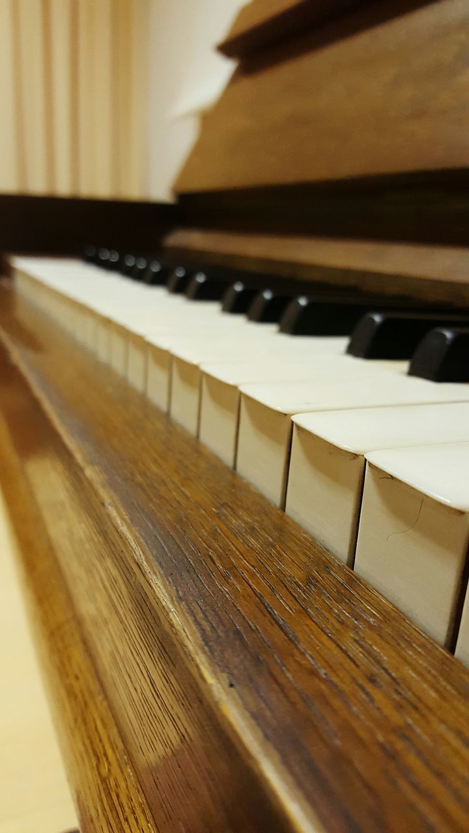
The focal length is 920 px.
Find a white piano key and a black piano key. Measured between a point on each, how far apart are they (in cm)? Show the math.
White piano key: at (266, 371), depth: about 24.6 cm
Black piano key: at (321, 317), depth: about 30.8 cm
Difference across the image: about 3.0 cm
Depth difference = 30.8 - 24.6 = 6.2 cm
Total distance = sqrt(difference across the image^2 + depth difference^2) = sqrt(3.0^2 + 6.2^2) = 6.9 cm
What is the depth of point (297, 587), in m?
0.191
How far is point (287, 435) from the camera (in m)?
0.215
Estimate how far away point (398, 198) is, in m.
0.356
